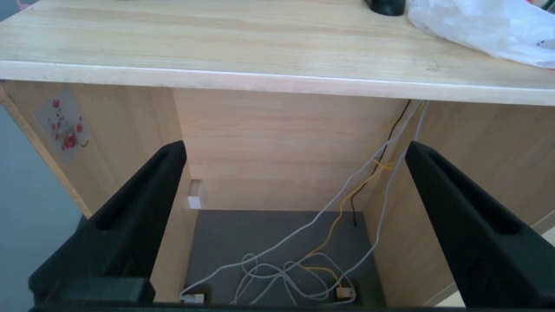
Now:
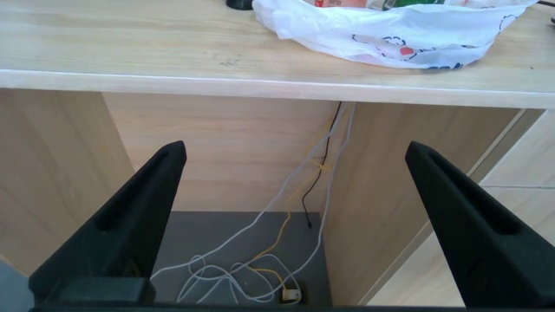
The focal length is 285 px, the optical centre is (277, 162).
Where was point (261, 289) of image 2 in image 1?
[315, 288]
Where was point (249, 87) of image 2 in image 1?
[468, 93]
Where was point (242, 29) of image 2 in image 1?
[409, 34]
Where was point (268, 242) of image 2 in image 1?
[317, 241]
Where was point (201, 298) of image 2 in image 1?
[259, 295]
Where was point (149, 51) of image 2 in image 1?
[354, 56]
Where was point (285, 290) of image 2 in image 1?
[340, 288]
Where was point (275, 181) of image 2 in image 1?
[326, 181]
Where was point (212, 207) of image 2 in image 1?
[259, 206]
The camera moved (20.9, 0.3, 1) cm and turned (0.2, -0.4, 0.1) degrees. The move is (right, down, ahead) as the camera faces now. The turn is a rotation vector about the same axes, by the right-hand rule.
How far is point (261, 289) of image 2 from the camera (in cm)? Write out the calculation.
In image 1: (315, 288)
Lens distortion: small
With the camera's turn undone = (315, 288) rotated by (-0.2, 0.4, -0.1) degrees = (317, 289)
Parallax in x = 317 - 261 = 56 px
Pixels from centre = 317 - 277 = 40 px
Depth = (focal length * move right - pixels from centre * move ahead) / parallax = (285 * 20.9 - 40 * 1) / 56 = (5956.5 - 40) / 56 = 5916.5 / 56 = 105.7 cm
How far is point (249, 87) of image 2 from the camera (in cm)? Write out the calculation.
In image 1: (468, 93)
Lens distortion: small
With the camera's turn undone = (468, 93) rotated by (-0.2, 0.4, -0.1) degrees = (471, 93)
Parallax in x = 471 - 249 = 222 px
Pixels from centre = 471 - 277 = 194 px
Depth = (focal length * move right - pixels from centre * move ahead) / parallax = (285 * 20.9 - 194 * 1) / 222 = (5956.5 - 194) / 222 = 5762.5 / 222 = 26.0 cm
